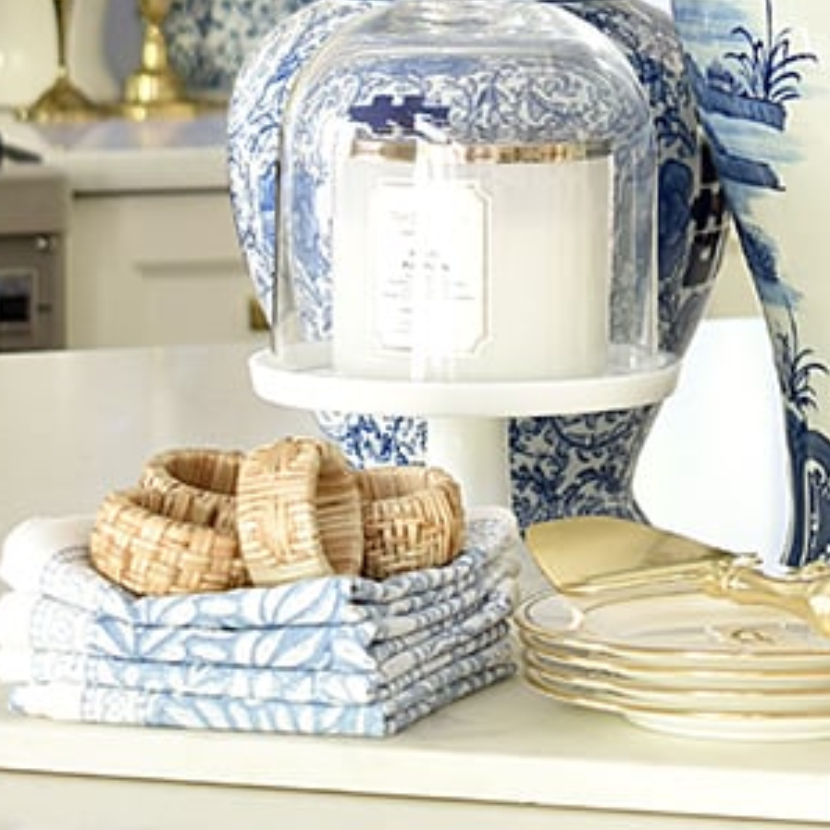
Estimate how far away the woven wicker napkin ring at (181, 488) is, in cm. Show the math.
Edges: (135, 488), (236, 488)
Physical size ≈ 3.4 cm
Size in the image = 236 - 135 = 101 px
Focal length ≈ 5710 px
Distance = focal length × physical size / size in the image = 5710 × 3.4 / 101 = 192.2 cm
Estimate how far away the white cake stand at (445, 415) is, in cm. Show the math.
Edges: (252, 385), (674, 391)
Physical size ≈ 14.3 cm
Size in the image = √((674 - 252)² + (391 - 385)²) = 422 px
Distance = focal length × physical size / size in the image = 5710 × 14.3 / 422 = 193.5 cm
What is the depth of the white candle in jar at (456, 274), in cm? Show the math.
Edges: (331, 257), (614, 257)
Physical size ≈ 9.6 cm
Size in the image = 614 - 331 = 283 px
Distance = focal length × physical size / size in the image = 5710 × 9.6 / 283 = 193.7 cm
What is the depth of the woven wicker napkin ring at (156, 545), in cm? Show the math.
Edges: (90, 530), (242, 585)
Physical size ≈ 5.2 cm
Size in the image = √((242 - 90)² + (585 - 530)²) = 162 px
Distance = focal length × physical size / size in the image = 5710 × 5.2 / 162 = 183.3 cm
